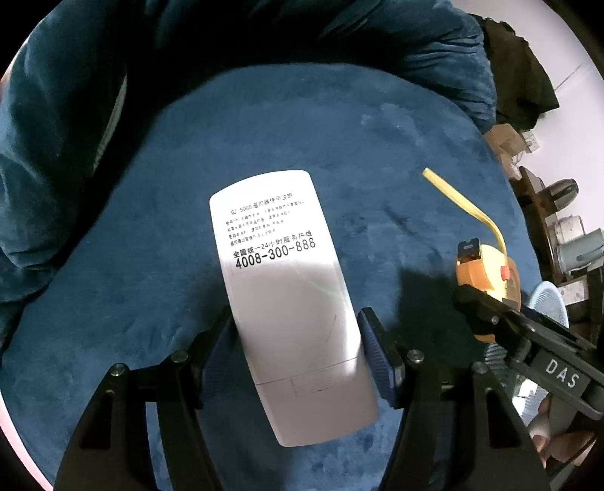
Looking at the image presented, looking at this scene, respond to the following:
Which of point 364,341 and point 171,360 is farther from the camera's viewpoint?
point 364,341

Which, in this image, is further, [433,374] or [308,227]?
[308,227]

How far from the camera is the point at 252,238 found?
10.7 centimetres

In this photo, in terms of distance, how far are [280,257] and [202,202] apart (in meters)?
0.12

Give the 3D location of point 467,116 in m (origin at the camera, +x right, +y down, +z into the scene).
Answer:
(0.408, -0.333, 0.386)

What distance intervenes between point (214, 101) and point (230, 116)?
0.04 meters

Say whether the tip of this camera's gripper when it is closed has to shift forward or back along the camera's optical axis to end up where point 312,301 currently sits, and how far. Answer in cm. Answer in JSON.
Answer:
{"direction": "back", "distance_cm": 2.8}

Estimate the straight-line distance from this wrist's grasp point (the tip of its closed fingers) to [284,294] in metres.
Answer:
0.03

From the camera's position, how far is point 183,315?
155 millimetres

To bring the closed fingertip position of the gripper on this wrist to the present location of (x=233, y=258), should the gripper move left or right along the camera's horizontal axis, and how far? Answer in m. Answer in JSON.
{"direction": "left", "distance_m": 0.031}

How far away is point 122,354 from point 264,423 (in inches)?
4.90

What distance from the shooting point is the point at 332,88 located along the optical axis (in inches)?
10.96

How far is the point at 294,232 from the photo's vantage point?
10.8 cm

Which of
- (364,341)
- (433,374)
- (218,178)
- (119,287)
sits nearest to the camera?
(433,374)

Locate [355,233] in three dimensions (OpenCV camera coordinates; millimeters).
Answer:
(49, -18, 208)

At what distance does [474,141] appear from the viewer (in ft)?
1.12

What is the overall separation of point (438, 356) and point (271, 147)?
0.27 m

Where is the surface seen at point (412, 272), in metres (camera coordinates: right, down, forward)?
(0.110, 0.020, 0.210)

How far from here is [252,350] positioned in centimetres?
9.7

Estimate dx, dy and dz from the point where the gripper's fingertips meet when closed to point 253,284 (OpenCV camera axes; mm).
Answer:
(-22, -20, -27)

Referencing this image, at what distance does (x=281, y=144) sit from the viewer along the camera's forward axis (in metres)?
0.22

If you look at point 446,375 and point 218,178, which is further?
point 218,178

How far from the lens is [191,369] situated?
69 millimetres

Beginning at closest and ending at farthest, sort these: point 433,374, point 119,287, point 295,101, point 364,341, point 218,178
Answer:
1. point 433,374
2. point 364,341
3. point 119,287
4. point 218,178
5. point 295,101

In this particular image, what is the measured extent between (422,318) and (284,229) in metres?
0.17

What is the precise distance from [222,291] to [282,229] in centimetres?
8.8

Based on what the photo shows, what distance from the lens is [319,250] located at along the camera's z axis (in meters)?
0.11
